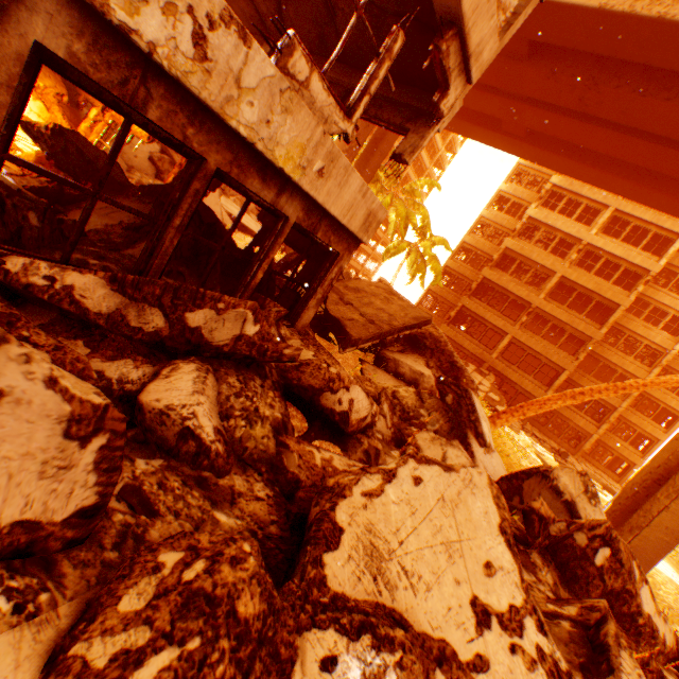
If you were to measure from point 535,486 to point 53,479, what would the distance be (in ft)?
19.1

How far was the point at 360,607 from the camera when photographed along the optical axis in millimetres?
2053

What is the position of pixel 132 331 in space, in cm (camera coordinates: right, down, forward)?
(-193, -7, 315)

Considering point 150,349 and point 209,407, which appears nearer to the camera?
point 209,407

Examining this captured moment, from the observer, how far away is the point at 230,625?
1668 millimetres

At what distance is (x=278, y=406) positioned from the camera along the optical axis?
387 centimetres

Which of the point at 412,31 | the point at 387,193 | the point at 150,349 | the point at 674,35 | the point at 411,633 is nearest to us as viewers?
the point at 411,633

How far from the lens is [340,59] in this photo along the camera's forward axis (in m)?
7.11

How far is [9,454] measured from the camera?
1680 millimetres

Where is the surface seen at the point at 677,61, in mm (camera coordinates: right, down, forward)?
(12519, -10318, 12578)

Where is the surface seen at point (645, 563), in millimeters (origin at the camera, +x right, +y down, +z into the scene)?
(11925, 8742, 13227)

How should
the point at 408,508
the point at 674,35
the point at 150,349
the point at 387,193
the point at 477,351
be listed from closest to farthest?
1. the point at 408,508
2. the point at 150,349
3. the point at 674,35
4. the point at 387,193
5. the point at 477,351

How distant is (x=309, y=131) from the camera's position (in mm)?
3836

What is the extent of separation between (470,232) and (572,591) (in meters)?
36.9

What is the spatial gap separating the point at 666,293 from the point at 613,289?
6.75 metres

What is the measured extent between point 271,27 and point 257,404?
29.2ft

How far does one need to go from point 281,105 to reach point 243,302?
2032 millimetres

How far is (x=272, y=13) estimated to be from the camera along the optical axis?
285 inches

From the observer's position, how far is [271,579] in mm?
1984

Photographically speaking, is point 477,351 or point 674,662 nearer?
point 674,662

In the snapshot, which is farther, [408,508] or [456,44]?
[456,44]

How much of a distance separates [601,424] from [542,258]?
15.2m

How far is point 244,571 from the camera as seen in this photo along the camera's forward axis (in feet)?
6.20
